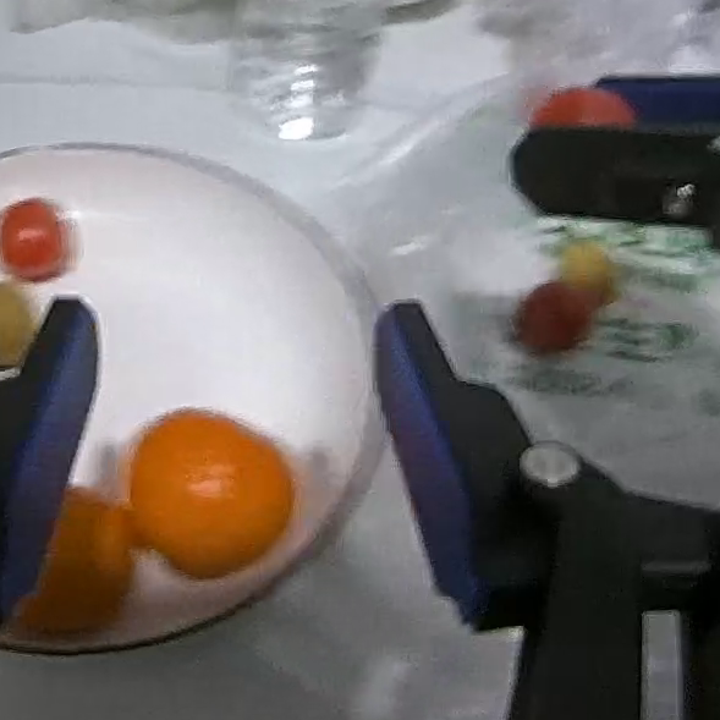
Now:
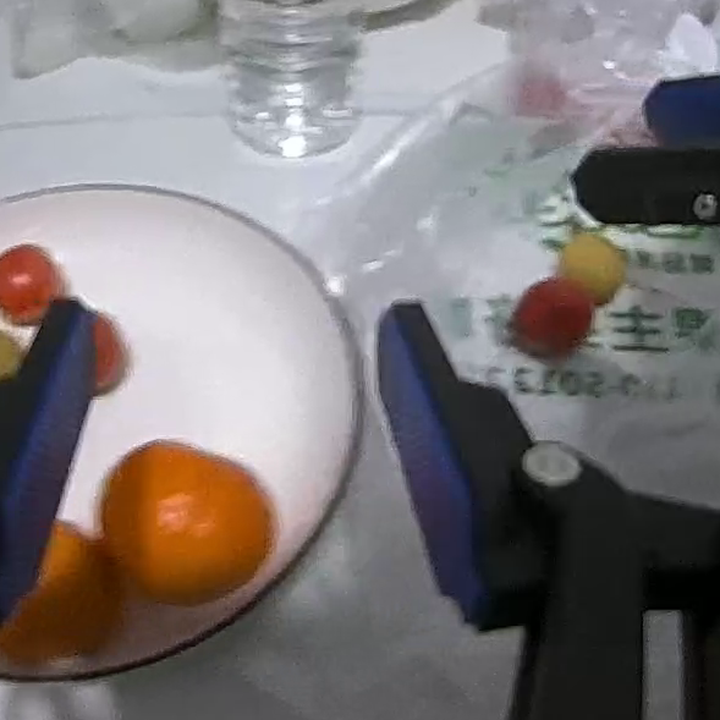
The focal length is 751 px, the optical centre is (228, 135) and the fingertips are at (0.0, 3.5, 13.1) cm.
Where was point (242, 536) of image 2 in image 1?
[259, 510]
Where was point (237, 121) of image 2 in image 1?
[248, 97]
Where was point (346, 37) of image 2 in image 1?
[369, 27]
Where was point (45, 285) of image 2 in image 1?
[57, 241]
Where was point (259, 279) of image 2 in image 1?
[272, 256]
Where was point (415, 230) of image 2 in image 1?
[425, 223]
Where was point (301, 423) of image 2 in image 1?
[313, 405]
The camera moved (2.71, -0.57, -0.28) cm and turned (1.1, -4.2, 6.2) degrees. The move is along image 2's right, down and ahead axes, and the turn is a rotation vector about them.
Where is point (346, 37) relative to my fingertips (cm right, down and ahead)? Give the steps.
Same point in image 1: (369, 27)
Lens distortion: small
Corrected for the turn = (369, 27) rotated by (-1.1, 4.2, -6.2) degrees = (414, 22)
Disparity in x = 414 - 346 = 68 px
Pixels from centre = 414 - 228 = 186 px
Depth = (focal length * move right - pixels from centre * move ahead) / disparity = (751 * 2.71 - 186 * (-0.28)) / 68 = (2035.21 - (-52.08)) / 68 = 2087.29 / 68 = 30.7 cm
Right of the camera = (x - centre x) * depth / focal length = (346 - 228) * 30.7 / 751 = 4.8 cm
Down from the camera = (y - centre y) * depth / focal length = (37 - 135) * 30.7 / 751 = -4.0 cm
Offset = (right, down, depth) - fingertips = (4.8, -4.0, 30.7) - (0.0, 3.5, 13.1) = (4.8, -7.5, 17.6) cm
Between the fingers? no
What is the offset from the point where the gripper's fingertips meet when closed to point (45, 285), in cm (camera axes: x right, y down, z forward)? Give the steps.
Same point in image 1: (57, 241)
Lens distortion: small
Corrected for the turn = (57, 241) rotated by (-1.1, 4.2, -6.2) degrees = (127, 269)
Disparity in x = 127 - 45 = 82 px
Pixels from centre = 127 - 228 = -101 px
Depth = (focal length * move right - pixels from centre * move ahead) / disparity = (751 * 2.71 - (-101) * (-0.28)) / 82 = (2035.21 - 28.28) / 82 = 2006.93 / 82 = 24.5 cm
Right of the camera ~ -6.2 cm
Down from the camera ~ 5.1 cm
Offset = (right, down, depth) - fingertips = (-6.2, 5.1, 24.5) - (0.0, 3.5, 13.1) = (-6.2, 1.6, 11.4) cm
Between the fingers? no
